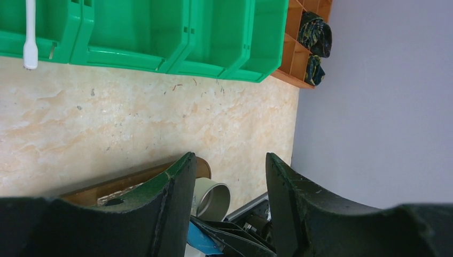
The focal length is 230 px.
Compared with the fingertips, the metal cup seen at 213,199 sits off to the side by 28mm left.
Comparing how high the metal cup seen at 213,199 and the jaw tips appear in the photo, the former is lower.
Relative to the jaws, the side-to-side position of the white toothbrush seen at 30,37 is 181mm left.
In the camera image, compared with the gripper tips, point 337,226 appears lower.
